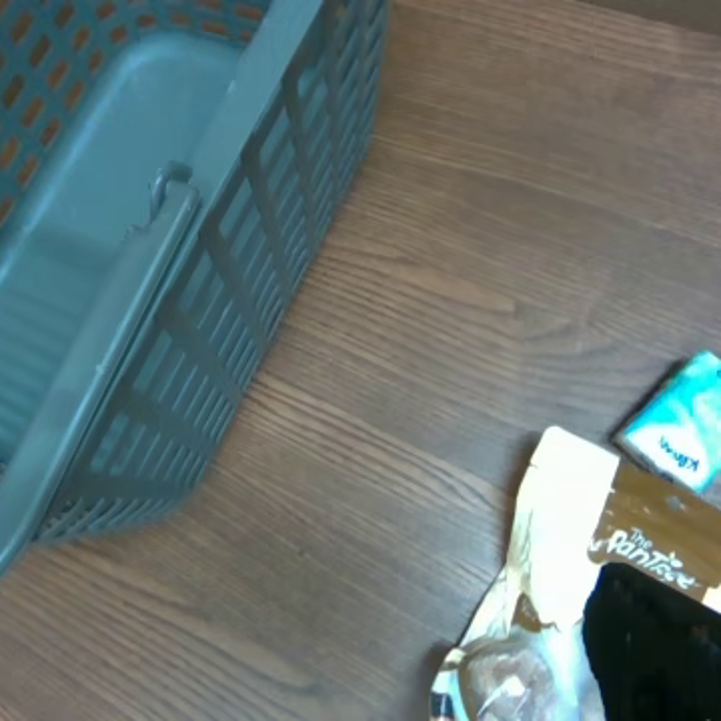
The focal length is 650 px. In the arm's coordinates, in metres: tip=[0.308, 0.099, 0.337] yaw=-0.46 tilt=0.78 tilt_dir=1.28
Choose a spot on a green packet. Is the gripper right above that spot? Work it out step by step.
Green packet: pixel (705, 413)
Where the gripper would land: (354, 574)
Gap right in the image ≈ 0.210 m
Gap up in the image ≈ 0.090 m
Image right, in the arm's axes = (cos(yaw), sin(yaw)) = (cos(-0.46), sin(-0.46)) = (0.896, -0.444)
Image up, in the arm's axes = (-sin(yaw), cos(yaw)) = (0.444, 0.896)
Move = gap right × image right + gap up × image up = 0.210 × (0.896, -0.444) + 0.090 × (0.444, 0.896) = (0.228, -0.013) m
Target = tip + move = (0.308, 0.099) + (0.228, -0.013) = (0.536, 0.086) m
Length of the move = √(0.228² + (-0.013)²) = 0.228 m
Lined up (within 0.02 m)? 0.228 ≥ 0.02, so no
